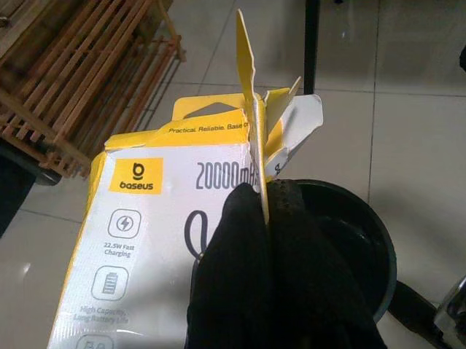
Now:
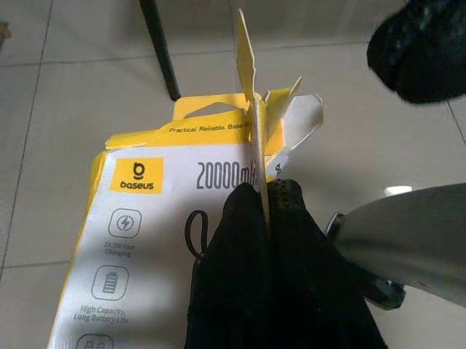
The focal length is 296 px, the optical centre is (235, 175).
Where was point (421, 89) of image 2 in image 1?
out of view
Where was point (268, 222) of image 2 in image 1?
on the gripper
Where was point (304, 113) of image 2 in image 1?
moved
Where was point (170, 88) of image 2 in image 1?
hidden
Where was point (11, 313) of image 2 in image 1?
hidden
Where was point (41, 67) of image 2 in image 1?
[202, 87]
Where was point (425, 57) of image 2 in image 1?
out of view
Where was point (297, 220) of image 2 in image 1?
on the gripper
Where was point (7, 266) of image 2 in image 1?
hidden
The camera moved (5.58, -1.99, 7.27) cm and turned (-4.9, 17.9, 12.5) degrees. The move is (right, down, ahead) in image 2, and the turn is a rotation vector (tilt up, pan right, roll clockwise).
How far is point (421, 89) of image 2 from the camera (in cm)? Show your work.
Match in image 1: out of view, so can't triangulate
Estimated depth ~ 7.2 cm
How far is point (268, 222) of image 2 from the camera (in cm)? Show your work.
Match in image 1: it moves with the camera, so can't triangulate
Estimated depth ~ 7.7 cm
